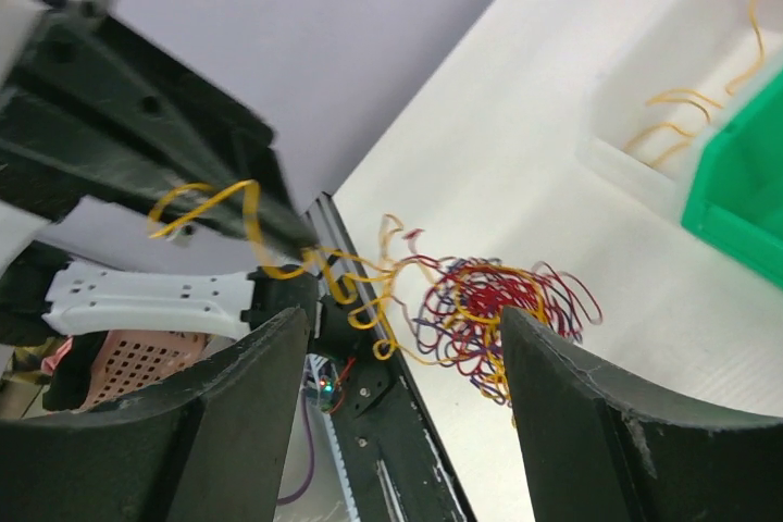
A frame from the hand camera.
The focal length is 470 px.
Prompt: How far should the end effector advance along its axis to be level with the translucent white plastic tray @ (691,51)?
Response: Approx. 298 mm

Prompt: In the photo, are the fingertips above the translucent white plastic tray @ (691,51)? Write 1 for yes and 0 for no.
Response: 0

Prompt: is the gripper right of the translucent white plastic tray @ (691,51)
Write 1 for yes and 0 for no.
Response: 0

